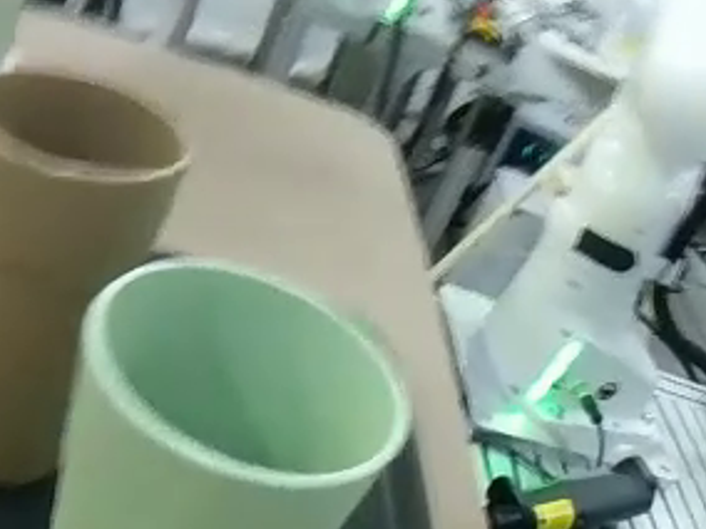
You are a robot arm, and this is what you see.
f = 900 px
Between point (279, 152) and point (182, 214), the lens is nearest to point (182, 214).
From the lens, point (565, 244) is about 32.1 in away.
Seen from the camera, point (371, 242) lies at a depth of 27.3 in.
Looking at point (18, 108) and point (334, 50), the camera sits closer to point (18, 108).
